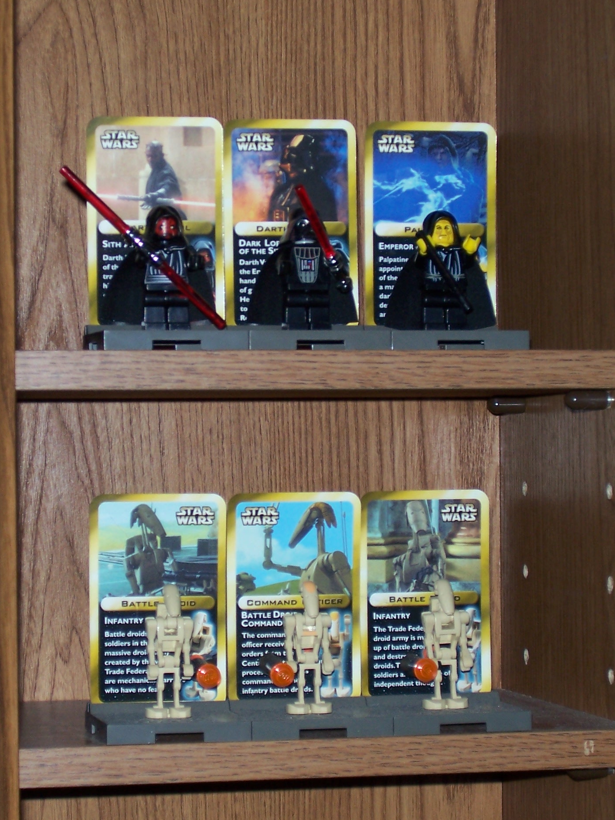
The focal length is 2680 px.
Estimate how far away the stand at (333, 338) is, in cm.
90.2
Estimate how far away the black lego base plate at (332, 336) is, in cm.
90.2
